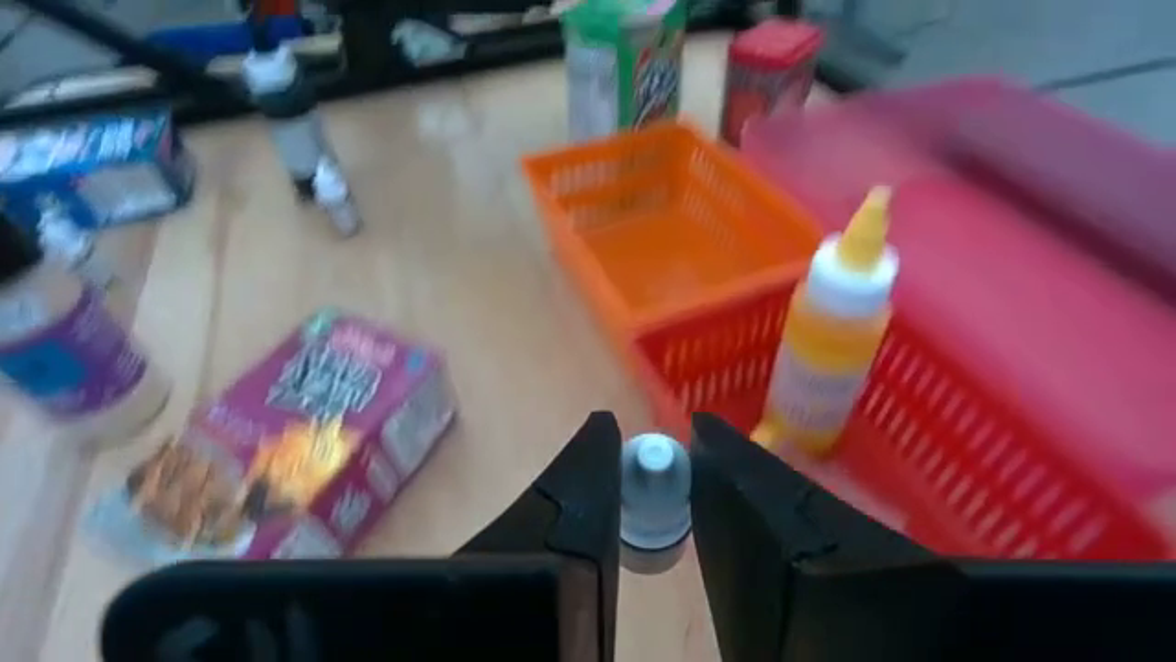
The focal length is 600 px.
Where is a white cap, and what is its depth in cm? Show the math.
Position in the image: (655, 458)
Edge pixels: (655, 434), (655, 548)
Size in pixels = 548 - 434 = 114 px
Actual size ≈ 1.9 cm
Depth = focal length × actual size / size in pixels = 600 × 1.9 / 114 = 10.0 cm
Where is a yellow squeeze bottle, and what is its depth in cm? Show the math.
Position in the image: (838, 311)
Edge pixels: (791, 306), (883, 334)
Size in pixels = √((883 - 791)² + (334 - 306)²) = 96 px
Actual size ≈ 3.2 cm
Depth = focal length × actual size / size in pixels = 600 × 3.2 / 96 = 20.0 cm
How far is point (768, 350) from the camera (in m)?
0.28
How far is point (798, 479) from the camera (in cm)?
7.7
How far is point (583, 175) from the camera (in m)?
0.36
